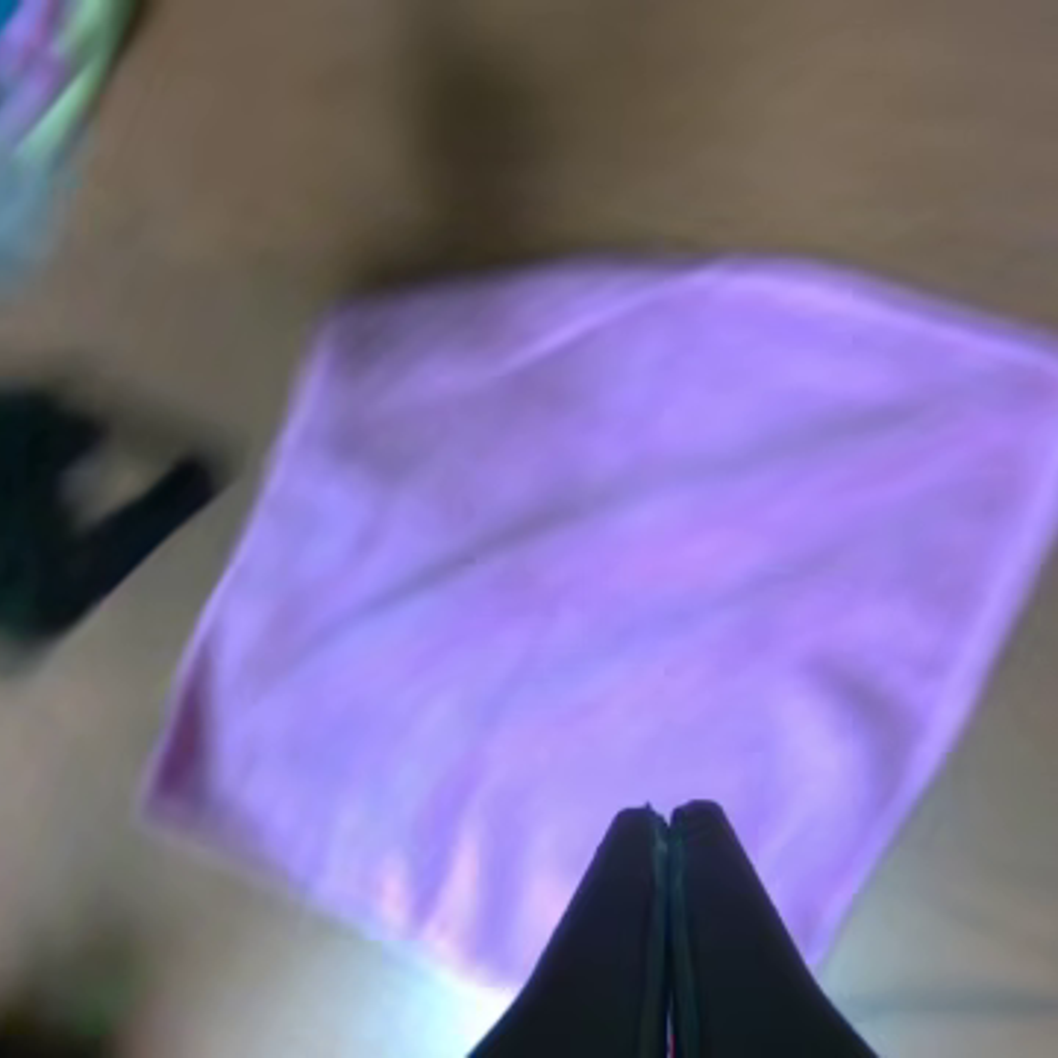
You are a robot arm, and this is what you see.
How broad is the cloth near (668,501)?

Somewhere near 290 mm.

Please tell me the depth of the cloth near (668,501) as seen from the camera.

Depth: 351 mm.

